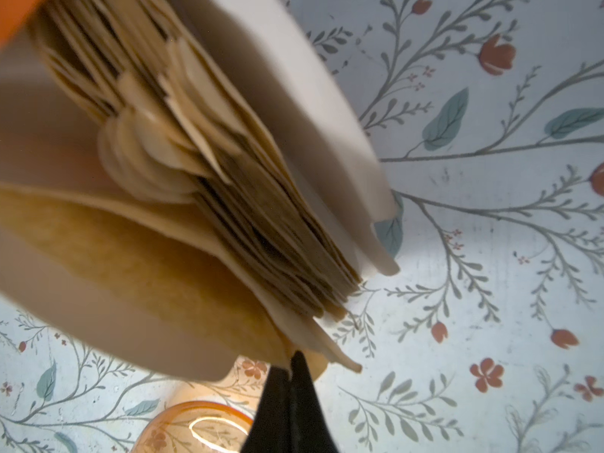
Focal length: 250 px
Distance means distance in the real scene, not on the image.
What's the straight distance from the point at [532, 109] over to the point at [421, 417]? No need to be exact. Around 160 millimeters.
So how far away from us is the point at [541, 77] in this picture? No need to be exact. 124 millimeters, roughly.
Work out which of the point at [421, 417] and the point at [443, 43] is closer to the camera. The point at [443, 43] is in front.
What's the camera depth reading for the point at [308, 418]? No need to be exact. Its depth is about 65 millimeters.
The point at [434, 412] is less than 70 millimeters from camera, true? No
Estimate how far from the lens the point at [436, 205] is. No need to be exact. Roughly 135 millimeters from the viewpoint.
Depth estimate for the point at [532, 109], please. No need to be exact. Estimated at 126 millimeters.
